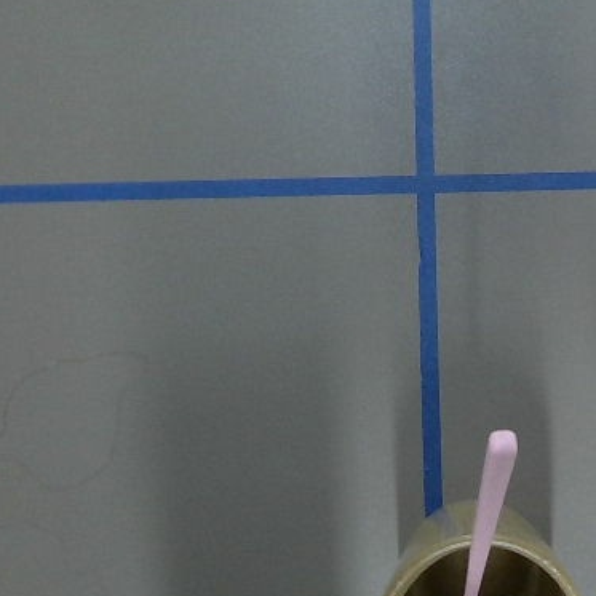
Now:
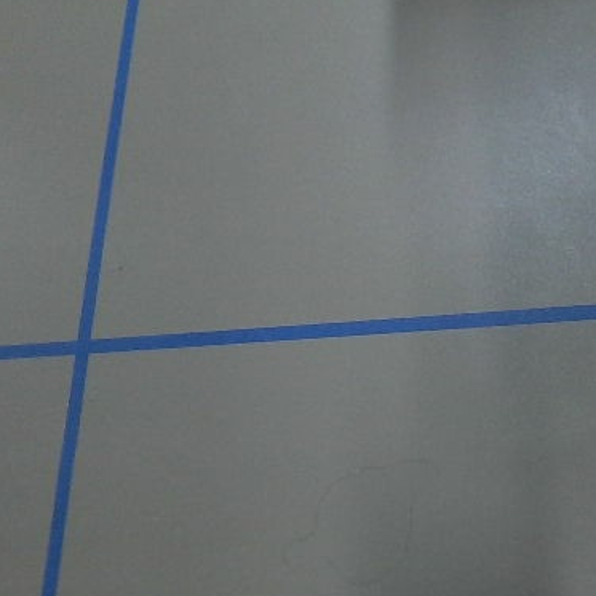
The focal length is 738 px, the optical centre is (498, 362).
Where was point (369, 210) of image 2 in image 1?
[68, 44]
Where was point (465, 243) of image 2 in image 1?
[187, 94]
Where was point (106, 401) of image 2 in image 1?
out of view
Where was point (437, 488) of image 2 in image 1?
[147, 383]
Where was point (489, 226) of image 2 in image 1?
[217, 74]
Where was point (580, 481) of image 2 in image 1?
[311, 377]
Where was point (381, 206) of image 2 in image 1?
[82, 41]
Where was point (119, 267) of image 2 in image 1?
out of view
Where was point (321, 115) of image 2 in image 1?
out of view
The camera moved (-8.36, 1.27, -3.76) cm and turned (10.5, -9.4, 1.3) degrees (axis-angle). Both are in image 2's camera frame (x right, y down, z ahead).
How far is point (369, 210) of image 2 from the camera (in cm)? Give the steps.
In image 1: (68, 44)
Lens distortion: small
Corrected for the turn = (68, 44) rotated by (-10.5, 9.4, -1.3) degrees = (231, 218)
Parallax in x = 231 - 369 = -138 px
Pixels from centre = 231 - 498 = -267 px
Depth = (focal length * move right - pixels from centre * move ahead) / parallax = (738 * (-8.36) - (-267) * (-3.76)) / (-138) = (-6169.68 - 1003.92) / (-138) = -7173.6 / (-138) = 52.0 cm
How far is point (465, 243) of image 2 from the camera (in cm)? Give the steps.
In image 1: (187, 94)
Lens distortion: small
Corrected for the turn = (187, 94) rotated by (-10.5, 9.4, -1.3) degrees = (328, 254)
Parallax in x = 328 - 465 = -137 px
Pixels from centre = 328 - 498 = -170 px
Depth = (focal length * move right - pixels from centre * move ahead) / parallax = (738 * (-8.36) - (-170) * (-3.76)) / (-137) = (-6169.68 - 639.2) / (-137) = -6808.88 / (-137) = 49.7 cm
